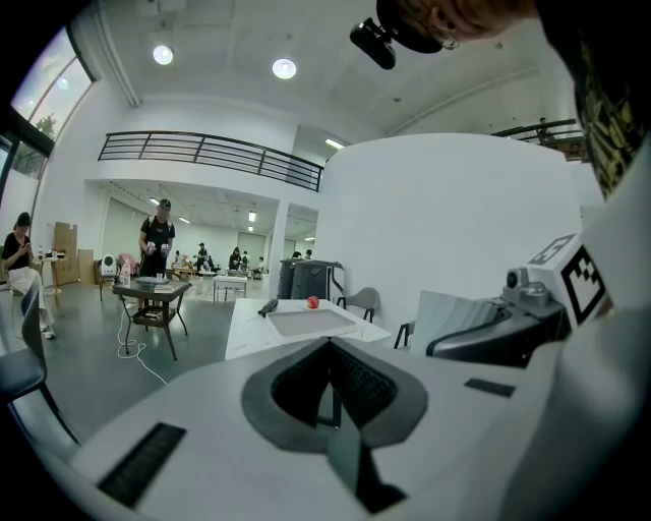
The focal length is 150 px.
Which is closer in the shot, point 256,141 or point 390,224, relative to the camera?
point 390,224

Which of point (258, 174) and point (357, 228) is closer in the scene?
point (357, 228)

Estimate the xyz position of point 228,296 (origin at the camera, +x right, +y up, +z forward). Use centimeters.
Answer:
(-226.8, -84.2, 316.6)

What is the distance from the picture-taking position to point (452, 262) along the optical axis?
3.799ft

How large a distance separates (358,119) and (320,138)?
1323 millimetres

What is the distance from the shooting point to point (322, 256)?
3138mm

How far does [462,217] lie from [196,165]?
4.48 m

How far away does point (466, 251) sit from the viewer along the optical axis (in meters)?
1.05

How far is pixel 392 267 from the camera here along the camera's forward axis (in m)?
1.73

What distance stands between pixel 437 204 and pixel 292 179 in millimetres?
3339

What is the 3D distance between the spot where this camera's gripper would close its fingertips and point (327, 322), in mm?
693

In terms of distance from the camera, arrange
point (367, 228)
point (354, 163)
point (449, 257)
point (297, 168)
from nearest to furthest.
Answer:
point (449, 257) < point (367, 228) < point (354, 163) < point (297, 168)

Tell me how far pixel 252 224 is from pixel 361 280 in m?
5.55

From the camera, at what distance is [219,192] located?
298.2cm

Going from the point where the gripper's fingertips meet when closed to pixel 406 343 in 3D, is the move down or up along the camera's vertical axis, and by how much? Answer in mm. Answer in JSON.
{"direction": "down", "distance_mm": 685}

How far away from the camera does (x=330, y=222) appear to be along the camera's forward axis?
305.8 cm

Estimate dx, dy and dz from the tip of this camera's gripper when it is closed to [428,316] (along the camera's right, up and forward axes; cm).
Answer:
(9.2, -0.2, 1.8)

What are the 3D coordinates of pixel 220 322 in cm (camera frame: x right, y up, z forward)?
(-165.3, -96.5, 202.7)

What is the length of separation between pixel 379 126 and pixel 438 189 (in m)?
4.52

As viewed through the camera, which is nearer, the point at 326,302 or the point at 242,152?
the point at 326,302

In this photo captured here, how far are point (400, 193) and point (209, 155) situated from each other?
12.978 feet

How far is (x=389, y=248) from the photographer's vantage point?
1.79 m

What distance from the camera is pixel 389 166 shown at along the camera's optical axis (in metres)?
1.87

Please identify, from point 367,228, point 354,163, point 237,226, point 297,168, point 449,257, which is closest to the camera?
point 449,257

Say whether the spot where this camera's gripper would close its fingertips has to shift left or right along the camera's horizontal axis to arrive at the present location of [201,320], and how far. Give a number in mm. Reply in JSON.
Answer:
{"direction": "left", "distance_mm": 1960}

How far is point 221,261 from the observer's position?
5.48 metres

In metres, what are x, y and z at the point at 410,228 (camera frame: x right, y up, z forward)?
(0.938, 0.357, 1.565)
